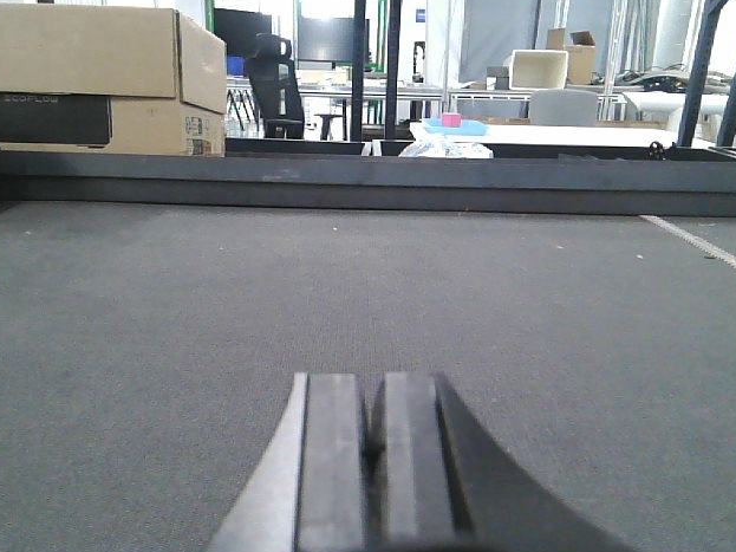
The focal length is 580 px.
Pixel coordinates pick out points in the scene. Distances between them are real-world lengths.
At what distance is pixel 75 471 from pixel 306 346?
0.644 feet

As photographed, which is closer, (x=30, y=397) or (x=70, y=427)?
(x=70, y=427)

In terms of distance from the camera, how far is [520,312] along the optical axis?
0.572 m

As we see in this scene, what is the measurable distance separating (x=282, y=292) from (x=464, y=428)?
1.700 ft

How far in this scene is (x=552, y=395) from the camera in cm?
43.7

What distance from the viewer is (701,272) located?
687 millimetres

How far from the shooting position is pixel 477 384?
44.6 centimetres

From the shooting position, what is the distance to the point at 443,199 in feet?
3.017

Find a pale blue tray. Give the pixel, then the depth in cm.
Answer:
(458, 129), 213.2 cm

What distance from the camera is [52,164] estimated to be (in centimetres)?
90.1

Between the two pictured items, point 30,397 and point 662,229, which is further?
point 662,229

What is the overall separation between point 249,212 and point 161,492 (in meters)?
0.606

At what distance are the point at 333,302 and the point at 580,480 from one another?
0.972 feet

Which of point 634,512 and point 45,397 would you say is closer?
point 634,512

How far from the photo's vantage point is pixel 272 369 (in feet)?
1.509

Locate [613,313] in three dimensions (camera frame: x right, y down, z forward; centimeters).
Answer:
(23.9, 3.7, 57.6)

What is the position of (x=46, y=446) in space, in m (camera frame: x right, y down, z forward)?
(-0.198, 0.105, 0.368)

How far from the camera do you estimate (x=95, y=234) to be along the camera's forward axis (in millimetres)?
771

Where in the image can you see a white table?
(558, 134)
